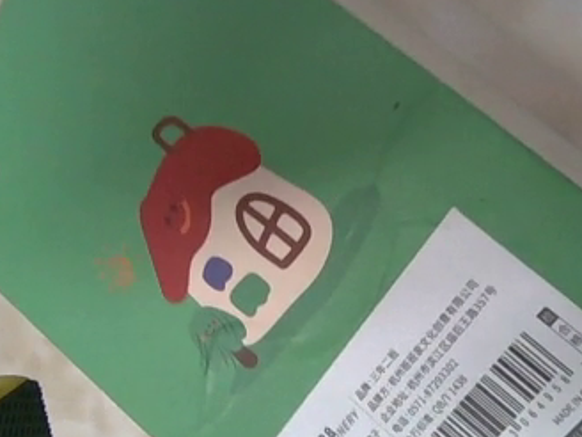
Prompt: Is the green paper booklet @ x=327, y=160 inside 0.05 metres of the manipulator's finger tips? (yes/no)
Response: yes

